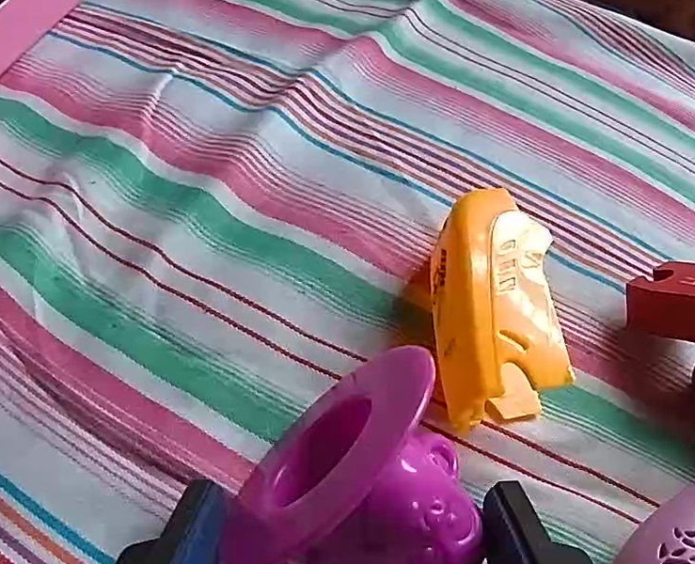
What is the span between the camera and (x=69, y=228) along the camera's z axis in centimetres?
15.9

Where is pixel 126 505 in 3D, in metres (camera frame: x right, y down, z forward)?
(-0.050, 0.050, 0.117)

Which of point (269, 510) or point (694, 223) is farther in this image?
point (694, 223)

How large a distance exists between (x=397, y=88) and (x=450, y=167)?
4.9 cm

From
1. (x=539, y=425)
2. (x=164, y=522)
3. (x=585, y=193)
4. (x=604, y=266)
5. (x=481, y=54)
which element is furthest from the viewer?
(x=481, y=54)

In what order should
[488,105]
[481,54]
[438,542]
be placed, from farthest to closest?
[481,54], [488,105], [438,542]

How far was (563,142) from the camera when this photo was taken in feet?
0.748

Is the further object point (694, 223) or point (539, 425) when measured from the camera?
point (694, 223)

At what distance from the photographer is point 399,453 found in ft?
0.306

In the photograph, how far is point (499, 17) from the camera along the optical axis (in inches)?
10.98

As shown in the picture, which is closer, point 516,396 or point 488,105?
point 516,396

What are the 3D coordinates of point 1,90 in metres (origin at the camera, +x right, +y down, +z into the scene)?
(-0.141, -0.082, 0.199)

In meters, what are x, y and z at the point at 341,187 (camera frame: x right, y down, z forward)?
(-0.002, -0.031, 0.191)

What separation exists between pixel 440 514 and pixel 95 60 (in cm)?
22.1

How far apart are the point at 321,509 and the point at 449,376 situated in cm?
6.4

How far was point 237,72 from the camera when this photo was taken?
0.220 meters

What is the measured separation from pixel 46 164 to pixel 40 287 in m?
0.054

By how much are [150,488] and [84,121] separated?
139 millimetres

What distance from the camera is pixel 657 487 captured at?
0.456ft

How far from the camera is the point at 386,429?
9.1cm

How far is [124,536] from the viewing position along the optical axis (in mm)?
113

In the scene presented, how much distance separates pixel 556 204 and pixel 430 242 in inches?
2.28

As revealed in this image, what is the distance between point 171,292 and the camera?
0.155 metres
